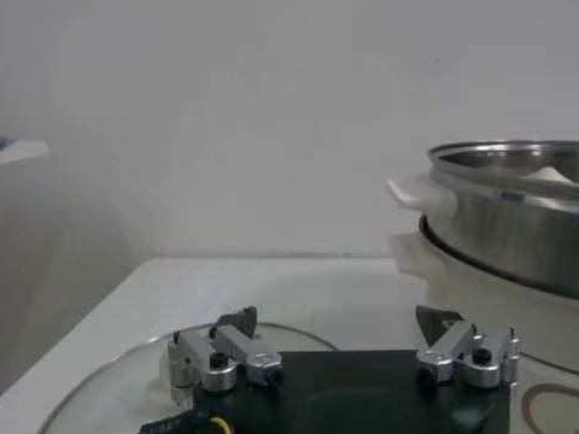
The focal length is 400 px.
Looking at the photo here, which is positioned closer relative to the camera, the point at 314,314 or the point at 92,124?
the point at 314,314

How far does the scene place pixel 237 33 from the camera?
0.610m

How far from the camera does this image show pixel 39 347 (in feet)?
2.649

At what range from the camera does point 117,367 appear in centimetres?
43.3

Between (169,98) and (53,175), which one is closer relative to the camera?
(169,98)

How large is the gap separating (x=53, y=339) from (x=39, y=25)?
0.562 m

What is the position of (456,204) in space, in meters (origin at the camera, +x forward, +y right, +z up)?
(0.301, 0.131, 0.010)

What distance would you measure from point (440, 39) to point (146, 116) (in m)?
0.478

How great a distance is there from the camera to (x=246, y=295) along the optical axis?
57.4cm

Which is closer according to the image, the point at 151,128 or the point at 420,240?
the point at 420,240

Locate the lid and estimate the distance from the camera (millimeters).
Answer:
(110, 374), 421 millimeters

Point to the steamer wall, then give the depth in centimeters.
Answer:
(567, 230), 23.2 centimeters

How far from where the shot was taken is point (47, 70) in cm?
65.0

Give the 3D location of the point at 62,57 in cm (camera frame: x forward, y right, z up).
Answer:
(64.3, -35.4, 24.9)

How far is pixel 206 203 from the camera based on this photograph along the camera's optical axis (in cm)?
69.5

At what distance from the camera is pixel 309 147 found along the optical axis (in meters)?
0.652

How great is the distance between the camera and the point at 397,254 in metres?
0.364

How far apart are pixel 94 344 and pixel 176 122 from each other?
35.5 cm

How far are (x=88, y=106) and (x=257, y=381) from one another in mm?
639
